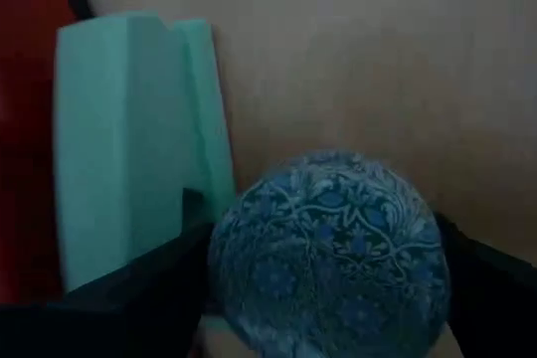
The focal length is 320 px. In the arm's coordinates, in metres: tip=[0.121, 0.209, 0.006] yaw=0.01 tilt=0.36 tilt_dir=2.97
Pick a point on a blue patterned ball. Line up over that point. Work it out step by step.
Blue patterned ball: at (327, 252)
Spot straight below the gripper: (318, 235)
Offset right in the image ≈ 0.010 m
Offset up in the image ≈ 0.013 m, after correcting for the viewing angle (in raw pixels, the point is below the landing spot)
Image right, in the arm's axes = (cos(yaw), sin(yaw)) = (cos(0.01), sin(0.01)) = (1.000, 0.010)
Image up, in the arm's axes = (-sin(yaw), cos(yaw)) = (-0.010, 1.000)
Move = offset right * image right + offset up * image up = 0.010 * (1.000, 0.010) + 0.013 * (-0.010, 1.000) = (0.010, 0.013) m
New position = tip + move = (0.121, 0.209) + (0.010, 0.013) = (0.131, 0.222) m
Distance to move = sqrt(0.010^2 + 0.013^2) = 0.016 m
Lined up already (within 0.02 m)? 0.016 < 0.02, so yes
